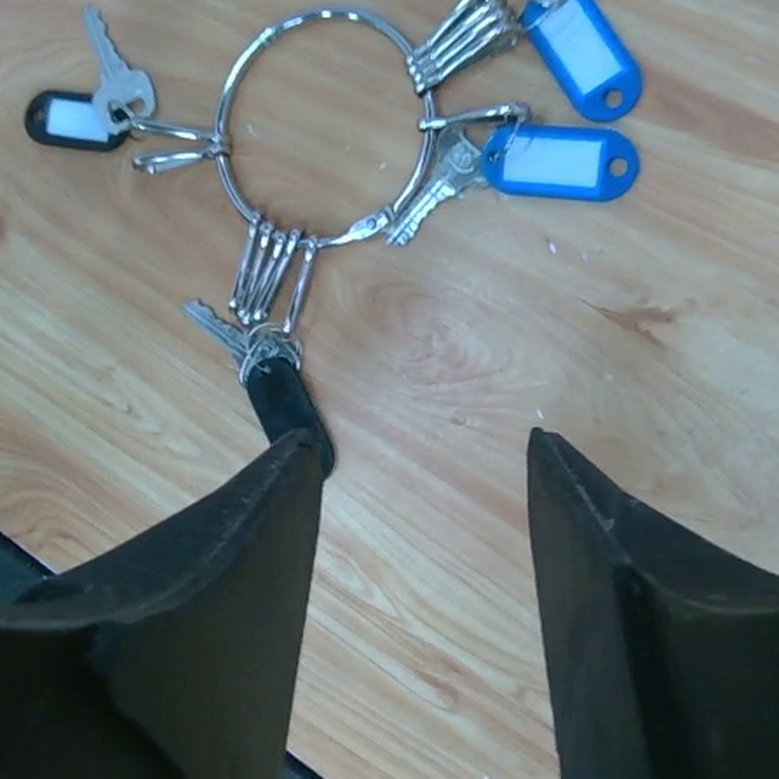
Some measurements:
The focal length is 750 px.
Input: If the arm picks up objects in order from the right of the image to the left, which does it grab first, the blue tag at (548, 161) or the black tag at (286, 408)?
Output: The blue tag
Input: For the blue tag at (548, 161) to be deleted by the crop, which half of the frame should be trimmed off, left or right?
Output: Right
